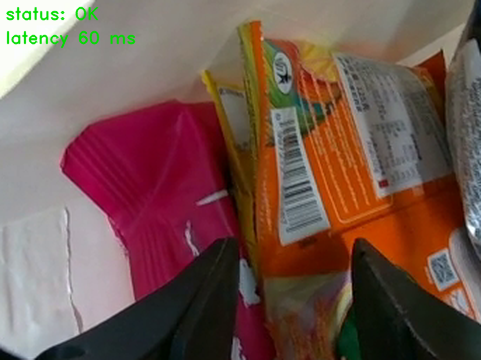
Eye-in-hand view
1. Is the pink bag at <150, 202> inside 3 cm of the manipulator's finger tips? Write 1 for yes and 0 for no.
0
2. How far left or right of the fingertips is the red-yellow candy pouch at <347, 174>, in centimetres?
1.8 to the right
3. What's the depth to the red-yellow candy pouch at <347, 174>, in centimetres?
17.8
